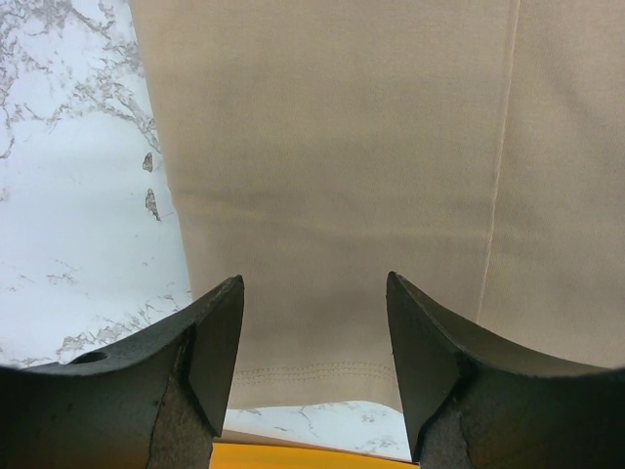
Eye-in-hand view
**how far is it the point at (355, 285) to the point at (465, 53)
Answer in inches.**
4.0 in

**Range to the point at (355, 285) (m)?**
0.175 m

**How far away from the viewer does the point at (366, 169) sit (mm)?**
154 mm

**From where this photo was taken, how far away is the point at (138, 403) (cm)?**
6.3 cm

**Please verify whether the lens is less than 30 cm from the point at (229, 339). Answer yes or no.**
Yes

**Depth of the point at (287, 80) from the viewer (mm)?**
148 mm

